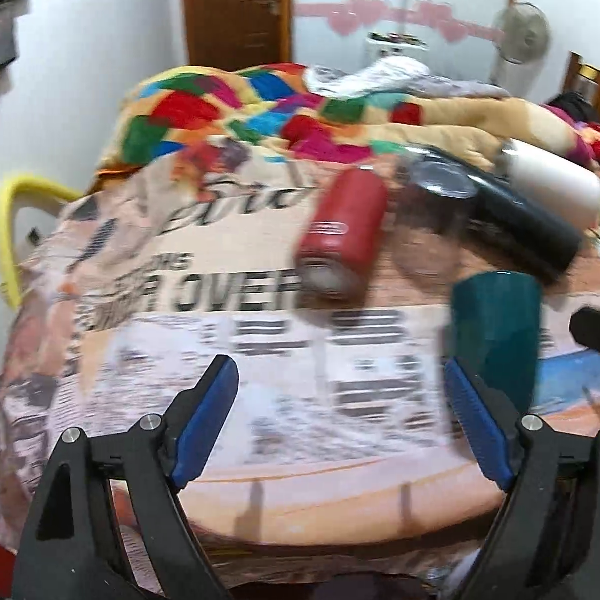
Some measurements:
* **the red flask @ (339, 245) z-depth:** 8.2 inches
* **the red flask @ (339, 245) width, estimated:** 2.2 inches
